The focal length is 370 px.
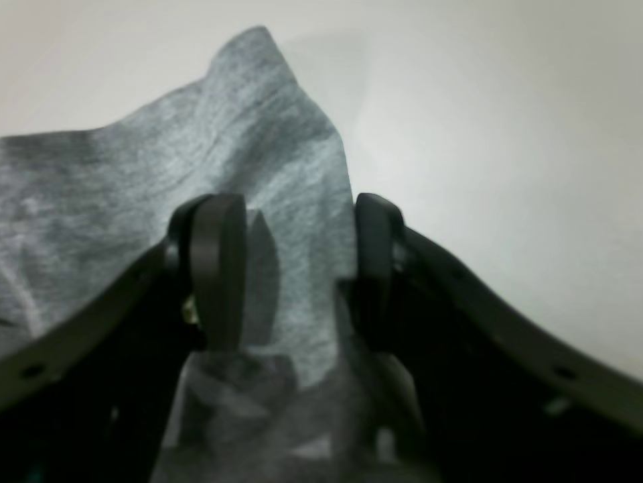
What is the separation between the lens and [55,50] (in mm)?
164

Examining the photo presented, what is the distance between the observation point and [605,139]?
0.396 ft

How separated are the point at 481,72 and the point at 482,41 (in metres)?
0.01

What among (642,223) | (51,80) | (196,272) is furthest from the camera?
(51,80)

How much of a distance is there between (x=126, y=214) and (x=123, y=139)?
1.13 inches

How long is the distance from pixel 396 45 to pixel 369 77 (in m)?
0.01

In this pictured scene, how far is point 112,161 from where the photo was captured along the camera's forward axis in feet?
0.45

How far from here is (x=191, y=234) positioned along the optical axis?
85 mm

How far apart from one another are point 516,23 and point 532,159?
0.05m

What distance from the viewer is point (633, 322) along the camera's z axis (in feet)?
0.39

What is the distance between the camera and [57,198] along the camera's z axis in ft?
0.43

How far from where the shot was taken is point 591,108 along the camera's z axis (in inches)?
4.78

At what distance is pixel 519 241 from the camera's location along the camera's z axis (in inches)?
4.89

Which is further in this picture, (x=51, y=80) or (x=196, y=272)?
(x=51, y=80)

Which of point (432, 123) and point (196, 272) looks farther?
point (432, 123)

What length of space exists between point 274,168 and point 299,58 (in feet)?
0.17

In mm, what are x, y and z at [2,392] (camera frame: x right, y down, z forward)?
(-43, 20, 48)

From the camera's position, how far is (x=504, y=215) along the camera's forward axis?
0.12 metres

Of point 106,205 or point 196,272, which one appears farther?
point 106,205

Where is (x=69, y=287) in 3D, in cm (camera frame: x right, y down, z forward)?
(-9.0, 1.6, 13.0)

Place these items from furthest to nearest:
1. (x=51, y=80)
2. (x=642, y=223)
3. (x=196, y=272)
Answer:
(x=51, y=80) → (x=642, y=223) → (x=196, y=272)

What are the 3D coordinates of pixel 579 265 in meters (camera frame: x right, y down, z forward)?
(0.086, 0.008, 0.122)

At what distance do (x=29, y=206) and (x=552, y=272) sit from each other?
0.601 feet
